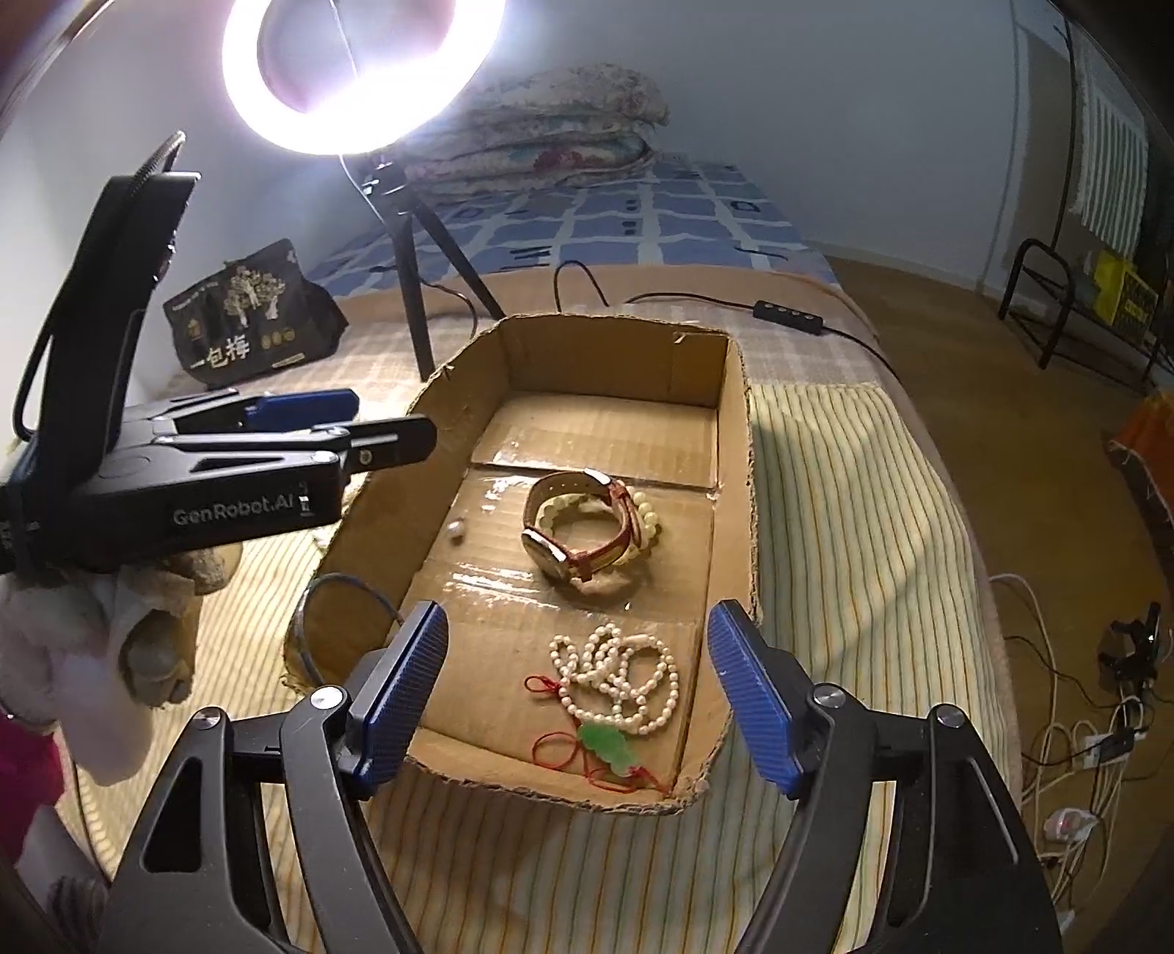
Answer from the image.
* **the watch seen at [569, 564] - width:** 5.9 cm
* **the box seen at [642, 402] vs the watch seen at [569, 564] farther:** The box
